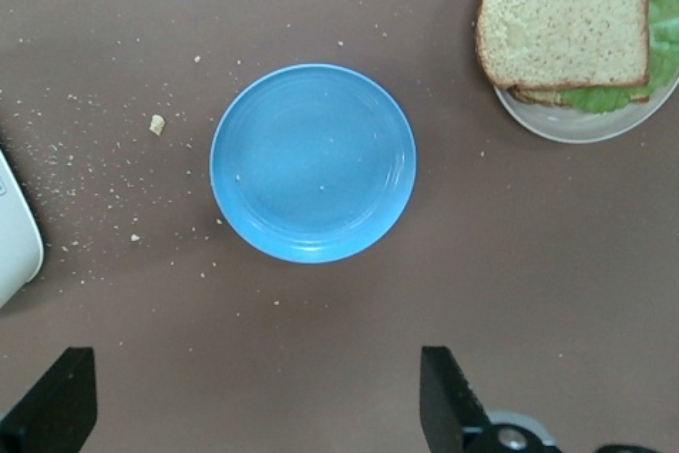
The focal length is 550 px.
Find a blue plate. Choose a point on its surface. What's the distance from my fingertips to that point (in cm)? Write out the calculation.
Where the fingertips would meet: at (260, 358), depth ≈ 16.4 cm
Blue plate: at (313, 151), depth ≈ 54.2 cm
Forward = object depth - fingertip depth = 54.2 - 16.4 = 37.8 cm
Right of the fingertips ≈ 2.9 cm
Down from the fingertips ≈ -6.1 cm
Straight-line distance = √(forward² + right² + down²) = √(37.8² + 2.9² + (-6.1)²) = 38.4 cm
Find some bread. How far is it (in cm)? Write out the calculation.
Pixel: (561, 26)
Edge pixels: (476, 26), (646, 17)
Apparent size = √((646 - 476)² + (26 - 17)²) = 170 px
Physical size ≈ 14.3 cm
Depth = focal length · physical size / apparent size = 550 · 14.3 / 170 = 46.3 cm
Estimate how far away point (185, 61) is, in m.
0.52
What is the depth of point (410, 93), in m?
0.54
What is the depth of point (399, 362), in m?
0.61
